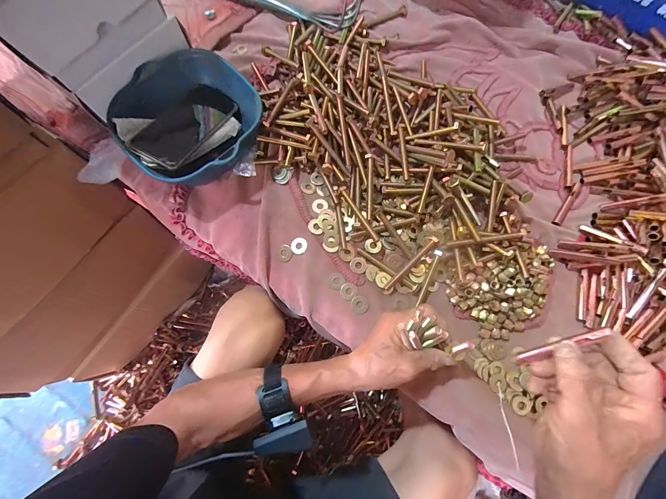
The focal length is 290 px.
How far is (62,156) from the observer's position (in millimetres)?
396

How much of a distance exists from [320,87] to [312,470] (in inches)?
28.84

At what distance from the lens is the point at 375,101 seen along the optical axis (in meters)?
0.496

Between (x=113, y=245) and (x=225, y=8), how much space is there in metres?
0.497

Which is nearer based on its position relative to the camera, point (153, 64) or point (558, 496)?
point (558, 496)

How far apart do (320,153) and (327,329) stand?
0.268 metres

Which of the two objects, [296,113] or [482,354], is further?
[296,113]

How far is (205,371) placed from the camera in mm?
378

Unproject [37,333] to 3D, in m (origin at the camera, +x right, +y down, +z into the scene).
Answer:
(-0.484, 0.137, 0.472)

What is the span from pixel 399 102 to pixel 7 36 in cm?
47.8

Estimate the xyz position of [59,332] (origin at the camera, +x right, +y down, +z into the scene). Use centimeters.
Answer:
(-48.5, 14.7, 51.1)

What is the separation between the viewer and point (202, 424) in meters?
0.323

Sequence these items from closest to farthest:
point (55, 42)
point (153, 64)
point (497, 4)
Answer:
point (55, 42)
point (153, 64)
point (497, 4)

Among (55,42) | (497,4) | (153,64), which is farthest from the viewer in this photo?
(497,4)

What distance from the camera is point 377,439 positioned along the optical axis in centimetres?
65.0

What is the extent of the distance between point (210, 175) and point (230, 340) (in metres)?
0.253

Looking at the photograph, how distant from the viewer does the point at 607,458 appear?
22.4cm

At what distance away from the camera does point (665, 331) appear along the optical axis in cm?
40.7

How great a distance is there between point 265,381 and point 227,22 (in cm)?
62.1

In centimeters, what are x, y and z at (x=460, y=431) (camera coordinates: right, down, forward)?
(17.4, 24.8, 39.3)

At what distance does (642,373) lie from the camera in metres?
0.250

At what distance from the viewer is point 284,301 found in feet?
1.393

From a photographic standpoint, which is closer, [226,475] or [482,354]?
[482,354]
